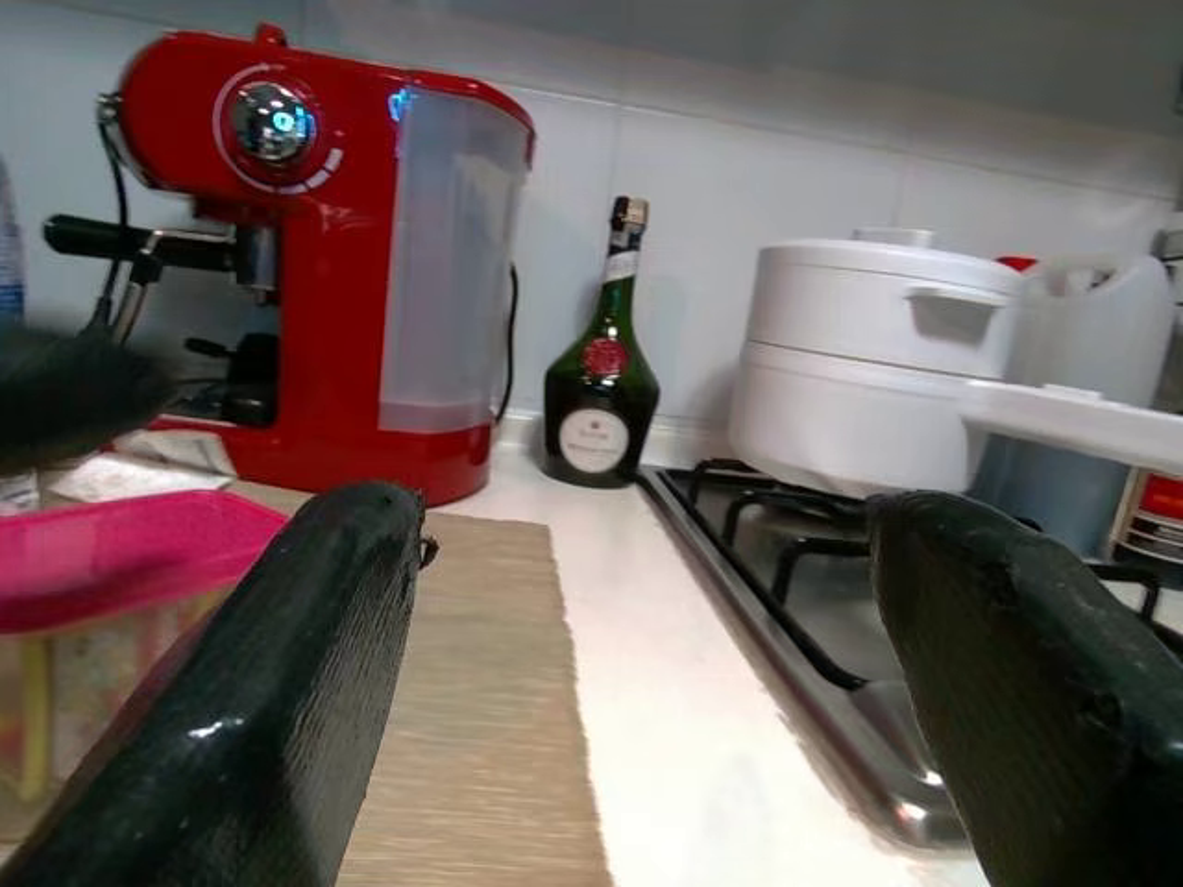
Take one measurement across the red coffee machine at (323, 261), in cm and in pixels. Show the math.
Actual span: about 32.6 cm
Endpoints: (47, 224), (506, 287)
Span in the image = sqrt((506 - 47)^2 + (287 - 224)^2) = 463 px
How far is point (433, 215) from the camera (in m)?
0.473
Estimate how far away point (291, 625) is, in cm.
6.3
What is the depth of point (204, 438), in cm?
46.8
